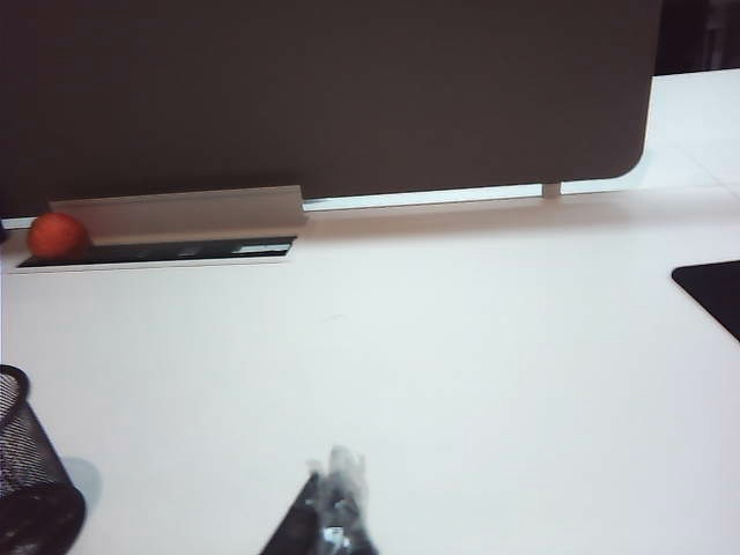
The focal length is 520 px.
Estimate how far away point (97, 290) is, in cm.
59.8
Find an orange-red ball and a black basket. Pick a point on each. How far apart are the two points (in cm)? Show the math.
Orange-red ball: at (58, 237), depth ≈ 68.4 cm
Black basket: at (42, 508), depth ≈ 29.8 cm
Gap in the image plane ≈ 28.7 cm
Depth gap = 68.4 - 29.8 = 38.6 cm
Straight-line distance = √(gap in the image plane² + depth gap²) = √(28.7² + 38.6²) = 48.1 cm
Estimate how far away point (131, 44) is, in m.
0.64
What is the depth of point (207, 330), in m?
0.50
